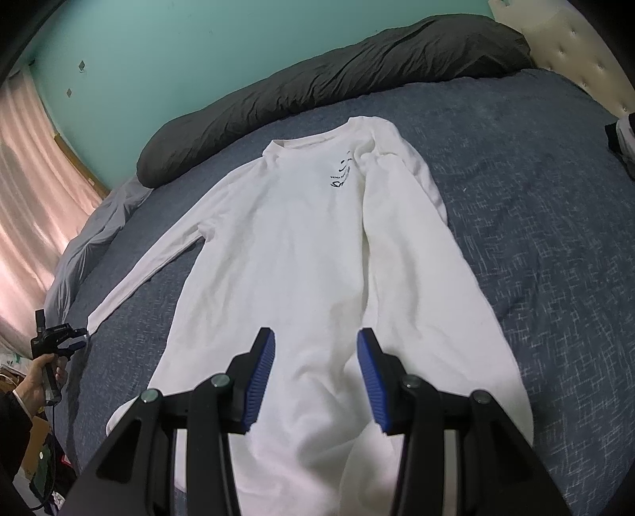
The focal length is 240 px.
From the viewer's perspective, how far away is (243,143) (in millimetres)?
741

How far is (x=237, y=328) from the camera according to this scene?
221mm

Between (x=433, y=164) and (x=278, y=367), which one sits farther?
(x=433, y=164)

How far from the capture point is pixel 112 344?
32.0cm

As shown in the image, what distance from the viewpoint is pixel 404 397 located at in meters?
0.07

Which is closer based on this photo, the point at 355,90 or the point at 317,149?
the point at 317,149

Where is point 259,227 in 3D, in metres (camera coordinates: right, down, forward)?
(-0.073, -0.058, 0.316)

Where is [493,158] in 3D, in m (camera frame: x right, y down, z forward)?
(0.245, -0.154, 0.241)

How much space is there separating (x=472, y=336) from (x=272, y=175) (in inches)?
15.65

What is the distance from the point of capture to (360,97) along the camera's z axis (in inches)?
24.95

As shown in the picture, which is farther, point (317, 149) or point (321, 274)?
point (317, 149)

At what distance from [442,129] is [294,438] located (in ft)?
1.56

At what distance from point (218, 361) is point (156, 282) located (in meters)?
0.26

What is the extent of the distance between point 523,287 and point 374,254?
13.7 centimetres

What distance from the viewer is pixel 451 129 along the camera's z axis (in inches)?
12.84

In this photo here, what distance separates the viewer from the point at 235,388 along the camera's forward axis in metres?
0.07

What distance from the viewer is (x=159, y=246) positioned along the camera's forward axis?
400 mm

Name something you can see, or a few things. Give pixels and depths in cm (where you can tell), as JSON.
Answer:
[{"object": "cream tufted headboard", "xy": [576, 47]}, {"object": "teal wall", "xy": [159, 40]}, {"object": "long dark grey bolster", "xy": [318, 79], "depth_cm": 62.7}, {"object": "bed", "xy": [535, 223]}, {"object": "white long-sleeved shirt", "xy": [285, 247], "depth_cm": 26.8}]
